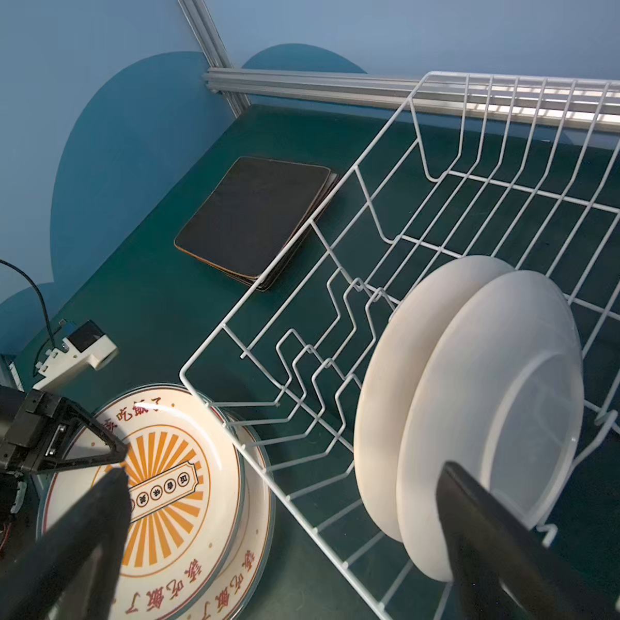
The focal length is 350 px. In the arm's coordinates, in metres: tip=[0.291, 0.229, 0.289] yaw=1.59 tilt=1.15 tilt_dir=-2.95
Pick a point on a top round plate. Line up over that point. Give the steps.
Top round plate: at (429, 308)
Where the gripper would land: (388, 540)
Offset right in the image ≈ 0.064 m
Offset up in the image ≈ 0.096 m
Image right, in the arm's axes = (cos(yaw), sin(yaw)) = (cos(1.59), sin(1.59)) = (-0.019, 1.000)
Image up, in the arm's axes = (-sin(yaw), cos(yaw)) = (-1.000, -0.019)
Move = offset right × image right + offset up × image up = 0.064 × (-0.019, 1.000) + 0.096 × (-1.000, -0.019) = (-0.097, 0.062) m
Target = tip + move = (0.291, 0.229) + (-0.097, 0.062) = (0.194, 0.291) m
Distance to move = √((-0.097)² + 0.062²) = 0.115 m
Lined up before the move (within 0.02 m)? 0.115 ≥ 0.02, so no
